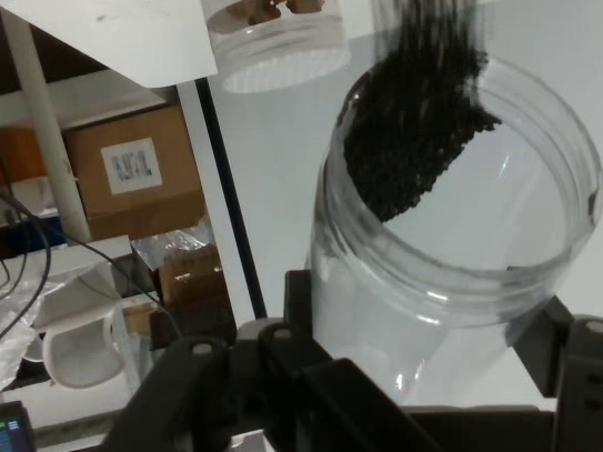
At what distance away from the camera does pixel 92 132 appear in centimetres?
131.9

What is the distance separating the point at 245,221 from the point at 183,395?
0.995 metres

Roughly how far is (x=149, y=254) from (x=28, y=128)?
0.365 metres

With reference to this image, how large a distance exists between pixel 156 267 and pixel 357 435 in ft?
4.664

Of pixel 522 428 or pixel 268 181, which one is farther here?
pixel 268 181

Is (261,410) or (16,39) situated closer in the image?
(261,410)

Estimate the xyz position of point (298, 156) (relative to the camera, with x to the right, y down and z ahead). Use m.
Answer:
(-0.005, -0.115, 1.096)

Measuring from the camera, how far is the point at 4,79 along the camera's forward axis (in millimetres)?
1211

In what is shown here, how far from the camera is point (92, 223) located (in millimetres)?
1325

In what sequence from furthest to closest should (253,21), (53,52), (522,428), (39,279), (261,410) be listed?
(53,52), (39,279), (253,21), (261,410), (522,428)

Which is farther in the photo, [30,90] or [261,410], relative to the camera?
[30,90]

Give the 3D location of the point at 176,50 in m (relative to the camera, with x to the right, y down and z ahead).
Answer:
(-0.125, -0.175, 0.670)

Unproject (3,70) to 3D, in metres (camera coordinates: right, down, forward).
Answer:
(-0.529, -0.277, 1.209)

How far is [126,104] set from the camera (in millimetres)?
1241

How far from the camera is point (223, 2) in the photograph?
29.9 cm

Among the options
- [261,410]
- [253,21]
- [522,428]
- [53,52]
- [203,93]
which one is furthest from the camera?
[53,52]

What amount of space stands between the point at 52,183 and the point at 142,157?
0.749 ft

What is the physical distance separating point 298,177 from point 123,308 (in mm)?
2047

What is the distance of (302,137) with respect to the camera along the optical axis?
1.094 meters

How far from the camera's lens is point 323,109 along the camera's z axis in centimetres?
108.7

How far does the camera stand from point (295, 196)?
110.1 cm

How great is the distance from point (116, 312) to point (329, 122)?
6.211 ft

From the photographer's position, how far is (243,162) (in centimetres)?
110.8
